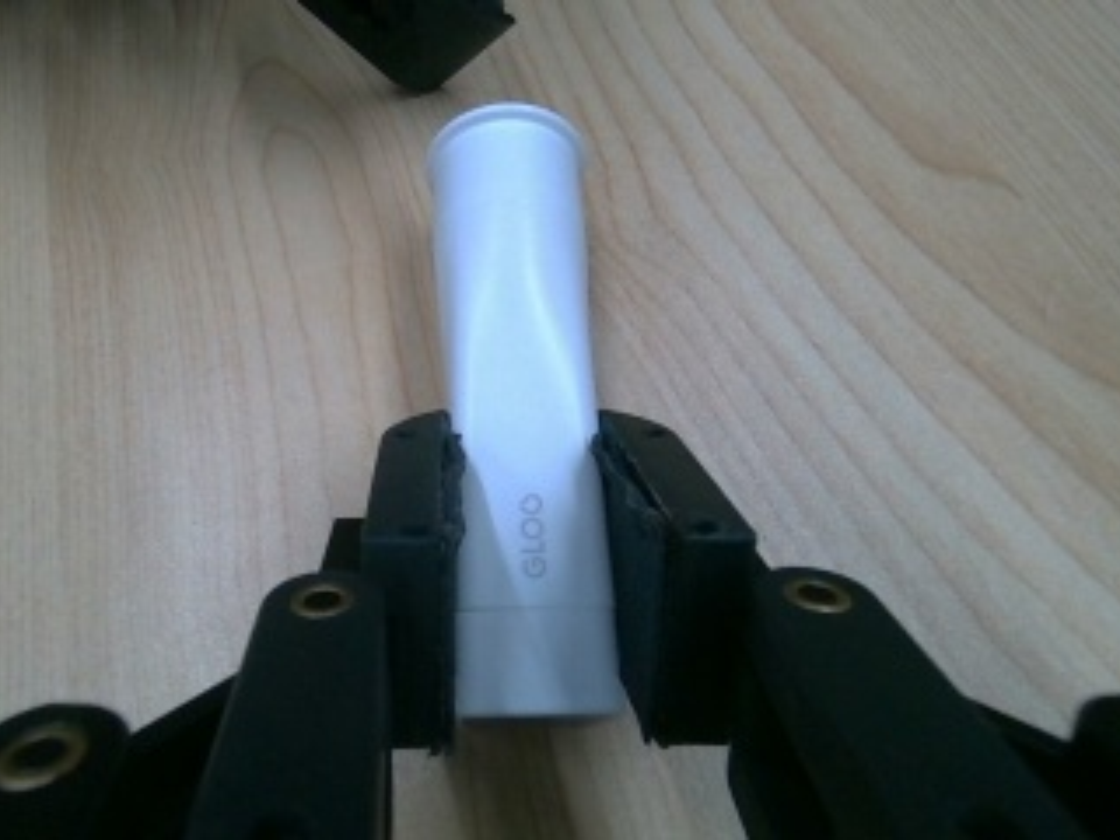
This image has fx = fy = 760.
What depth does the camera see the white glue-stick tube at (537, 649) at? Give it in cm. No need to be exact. 7 cm
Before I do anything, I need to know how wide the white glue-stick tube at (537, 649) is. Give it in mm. 16 mm
